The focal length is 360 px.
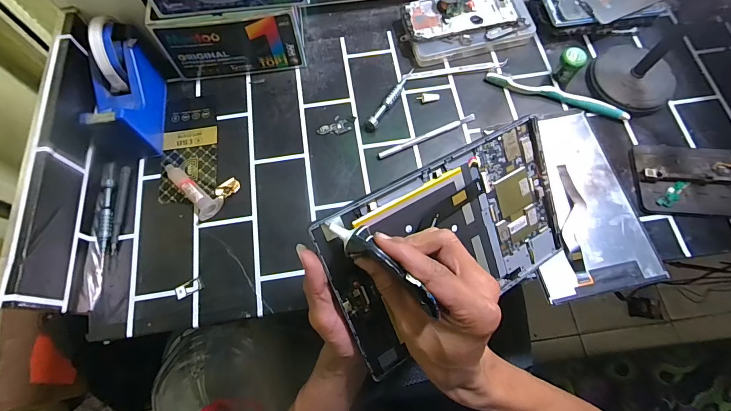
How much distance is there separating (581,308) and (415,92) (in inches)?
40.89

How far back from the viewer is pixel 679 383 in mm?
1080

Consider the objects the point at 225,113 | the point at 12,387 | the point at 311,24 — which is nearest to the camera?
the point at 225,113

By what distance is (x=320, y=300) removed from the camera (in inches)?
10.53

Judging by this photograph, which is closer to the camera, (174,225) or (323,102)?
(174,225)

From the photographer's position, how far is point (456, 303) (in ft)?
0.739

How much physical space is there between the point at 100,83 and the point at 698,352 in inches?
62.37

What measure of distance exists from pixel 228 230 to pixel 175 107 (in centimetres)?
20.2

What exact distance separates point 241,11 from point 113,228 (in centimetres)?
29.8

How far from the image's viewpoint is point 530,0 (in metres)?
0.540

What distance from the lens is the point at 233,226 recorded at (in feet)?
1.422

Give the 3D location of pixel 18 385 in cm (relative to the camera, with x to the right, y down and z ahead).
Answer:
(-81.7, 42.3, 84.7)

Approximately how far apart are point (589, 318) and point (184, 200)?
1229mm

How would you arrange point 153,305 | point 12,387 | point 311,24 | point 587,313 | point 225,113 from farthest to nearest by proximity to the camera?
point 587,313
point 12,387
point 311,24
point 225,113
point 153,305

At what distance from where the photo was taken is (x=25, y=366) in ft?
2.856

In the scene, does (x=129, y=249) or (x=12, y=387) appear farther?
(x=12, y=387)

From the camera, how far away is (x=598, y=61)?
0.496 m

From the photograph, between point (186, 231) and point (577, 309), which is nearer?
point (186, 231)

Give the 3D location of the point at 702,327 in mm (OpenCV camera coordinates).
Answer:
(1039, 378, 1112)

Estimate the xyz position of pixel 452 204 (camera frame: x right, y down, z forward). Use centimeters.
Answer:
(7.5, -0.1, 30.8)

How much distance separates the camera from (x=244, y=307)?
1.307ft

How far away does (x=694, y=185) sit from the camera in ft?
1.440

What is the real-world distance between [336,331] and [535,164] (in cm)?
24.1
